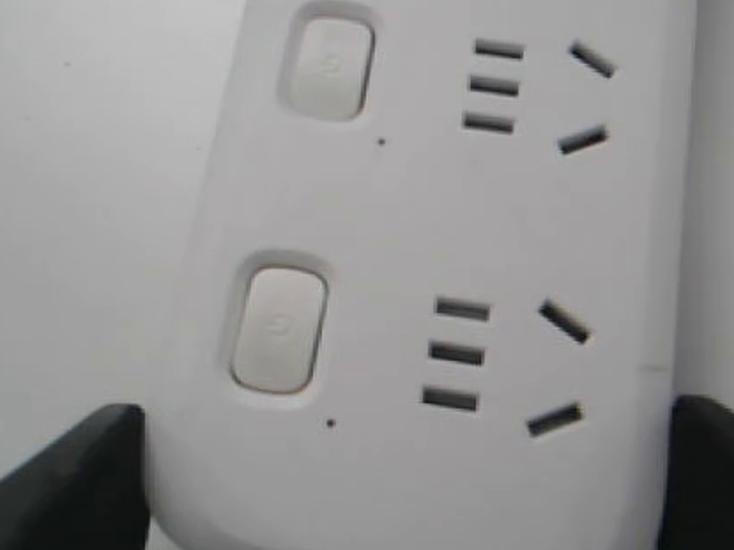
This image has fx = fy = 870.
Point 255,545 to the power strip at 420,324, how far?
around 3.6 cm
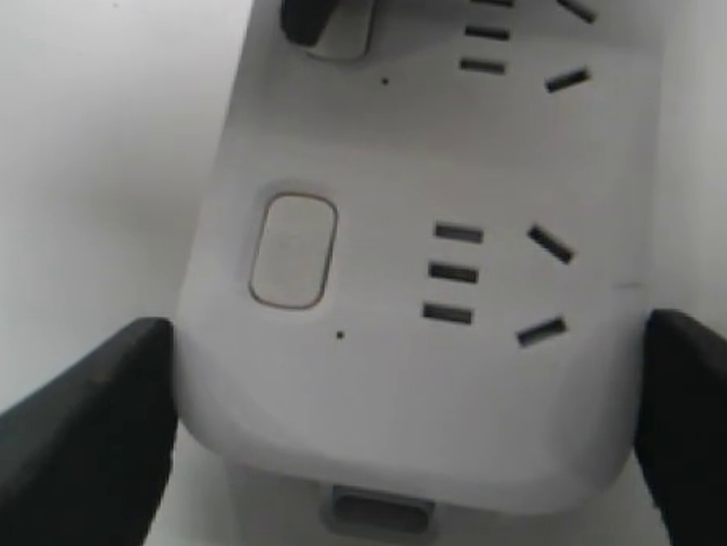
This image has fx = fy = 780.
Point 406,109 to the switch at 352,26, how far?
around 1.8 cm
